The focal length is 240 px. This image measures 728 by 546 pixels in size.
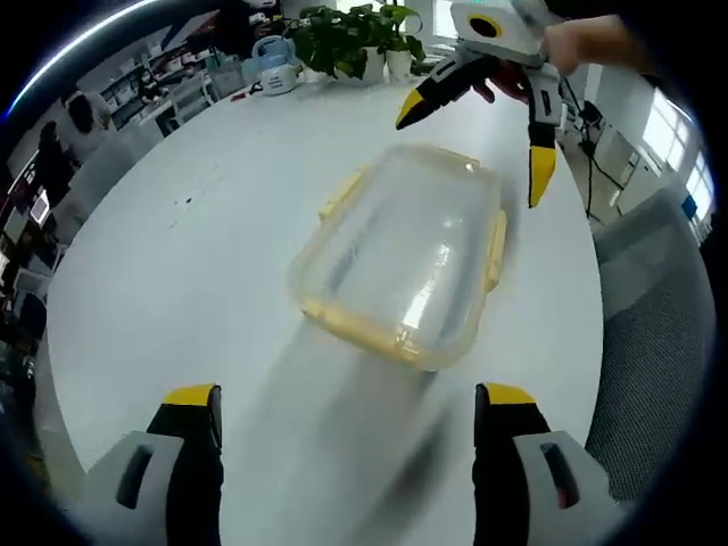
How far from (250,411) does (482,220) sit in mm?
295

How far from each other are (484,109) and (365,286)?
0.569m

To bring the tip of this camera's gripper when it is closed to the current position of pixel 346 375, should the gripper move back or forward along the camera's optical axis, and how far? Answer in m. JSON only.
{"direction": "forward", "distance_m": 0.046}

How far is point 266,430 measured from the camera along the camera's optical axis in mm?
149

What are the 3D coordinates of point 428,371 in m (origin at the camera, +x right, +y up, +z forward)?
(0.053, -0.073, 0.166)

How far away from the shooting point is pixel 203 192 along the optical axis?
318 millimetres

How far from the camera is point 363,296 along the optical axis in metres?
0.203

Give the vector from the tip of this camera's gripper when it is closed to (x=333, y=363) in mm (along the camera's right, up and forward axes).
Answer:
(-16, -17, 52)

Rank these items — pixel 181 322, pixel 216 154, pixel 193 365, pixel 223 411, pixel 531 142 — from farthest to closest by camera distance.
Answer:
pixel 216 154 > pixel 181 322 > pixel 193 365 > pixel 223 411 > pixel 531 142

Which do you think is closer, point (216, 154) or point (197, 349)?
point (197, 349)

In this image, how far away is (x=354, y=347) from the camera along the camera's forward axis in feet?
0.597

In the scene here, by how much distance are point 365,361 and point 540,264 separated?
0.209m

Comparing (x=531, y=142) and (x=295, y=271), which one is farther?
(x=295, y=271)

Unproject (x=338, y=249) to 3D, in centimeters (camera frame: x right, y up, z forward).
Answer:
(-1.9, 2.4, 23.1)

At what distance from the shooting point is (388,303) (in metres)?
0.198

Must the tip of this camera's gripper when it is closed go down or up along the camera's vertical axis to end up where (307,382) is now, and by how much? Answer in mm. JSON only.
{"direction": "down", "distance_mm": 32}

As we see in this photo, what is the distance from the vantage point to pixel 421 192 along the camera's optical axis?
26.6cm

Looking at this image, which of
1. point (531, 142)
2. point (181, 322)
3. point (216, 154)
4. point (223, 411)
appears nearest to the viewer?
point (531, 142)

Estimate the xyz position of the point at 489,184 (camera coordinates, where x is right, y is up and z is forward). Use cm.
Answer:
(17.6, 12.1, 27.2)

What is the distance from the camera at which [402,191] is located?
0.269 metres

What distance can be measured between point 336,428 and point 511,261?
0.222 meters

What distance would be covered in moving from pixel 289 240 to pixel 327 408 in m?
0.167

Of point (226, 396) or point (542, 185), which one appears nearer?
point (542, 185)

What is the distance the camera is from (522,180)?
0.278 metres

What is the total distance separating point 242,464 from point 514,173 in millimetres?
480

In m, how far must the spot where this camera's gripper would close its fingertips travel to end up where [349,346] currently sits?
0.059

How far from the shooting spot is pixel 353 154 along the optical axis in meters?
0.322
